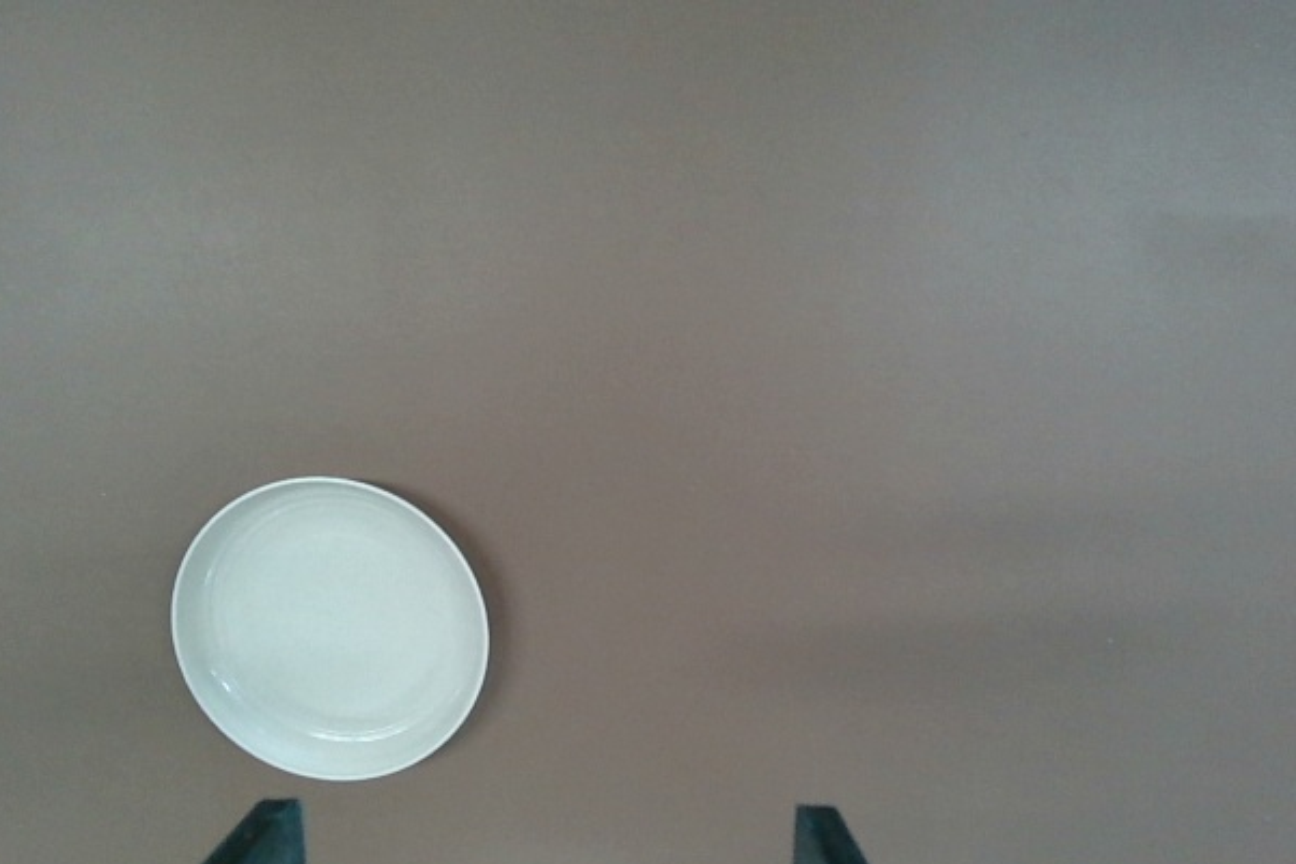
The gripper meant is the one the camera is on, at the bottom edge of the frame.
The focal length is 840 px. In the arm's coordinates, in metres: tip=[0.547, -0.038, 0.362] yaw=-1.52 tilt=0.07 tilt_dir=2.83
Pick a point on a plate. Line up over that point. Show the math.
Plate: at (331, 630)
Going straight down, the gripper lands at: (601, 512)
Gap right in the image ~ -0.175 m
Gap up in the image ~ -0.075 m
Image right, in the arm's axes = (cos(yaw), sin(yaw)) = (cos(-1.52), sin(-1.52)) = (0.051, -0.999)
Image up, in the arm's axes = (-sin(yaw), cos(yaw)) = (0.999, 0.051)
Move = gap right * image right + gap up * image up = -0.175 * (0.051, -0.999) + (-0.075) * (0.999, 0.051) = (-0.084, 0.171) m
New position = tip + move = (0.547, -0.038) + (-0.084, 0.171) = (0.463, 0.133) m
Length of the move = sqrt((-0.084)**2 + 0.171**2) = 0.191 m
Already lined up (within 0.02 m)? 0.191 >= 0.02, so no
